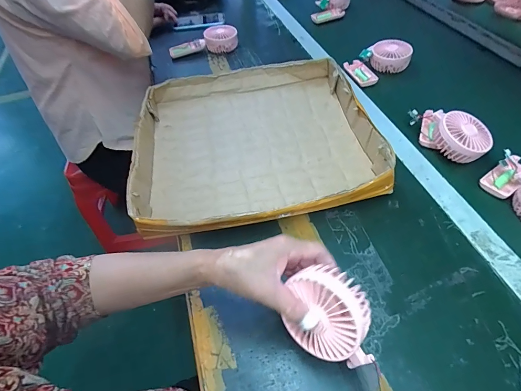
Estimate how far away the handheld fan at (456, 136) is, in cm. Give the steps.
Opposite edges: (409, 111), (489, 151)
Actual size: about 15.5 cm
Size in pixels = sqrt((489 - 409)^2 + (151 - 111)^2) = 89 px
Focal length: about 320 px
Distance from the camera = focal length * actual size / size in pixels = 320 * 15.5 / 89 = 55.7 cm
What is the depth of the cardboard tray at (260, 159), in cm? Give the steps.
Opposite edges: (126, 194), (395, 154)
Actual size: about 49.3 cm
Size in pixels = sqrt((395 - 126)^2 + (194 - 154)^2) = 272 px
Distance from the camera = focal length * actual size / size in pixels = 320 * 49.3 / 272 = 58.0 cm
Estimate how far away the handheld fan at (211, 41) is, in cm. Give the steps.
Opposite edges: (169, 49), (238, 40)
Actual size: about 18.5 cm
Size in pixels = sqrt((238 - 169)^2 + (49 - 40)^2) = 70 px
Distance from the camera = focal length * actual size / size in pixels = 320 * 18.5 / 70 = 84.6 cm
